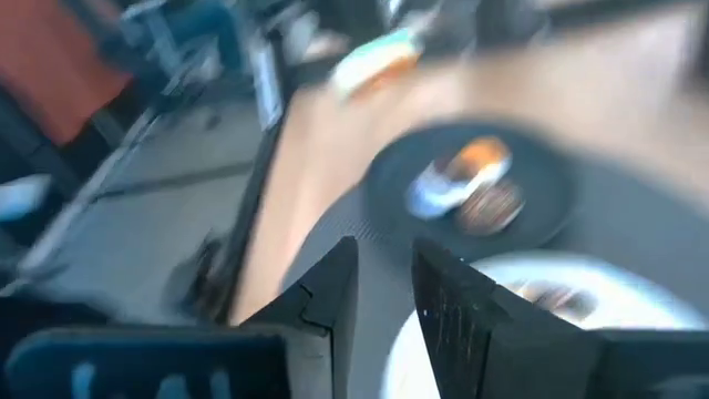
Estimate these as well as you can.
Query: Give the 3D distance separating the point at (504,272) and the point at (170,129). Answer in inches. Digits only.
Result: 116.0
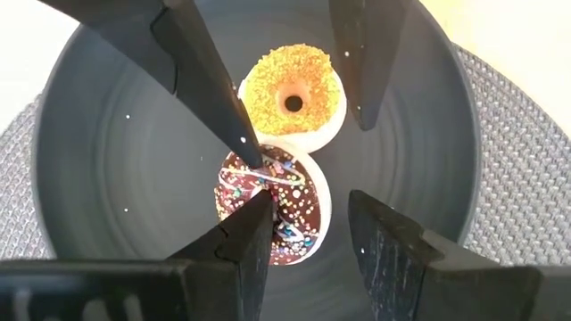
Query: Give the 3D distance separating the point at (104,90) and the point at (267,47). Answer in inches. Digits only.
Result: 3.3
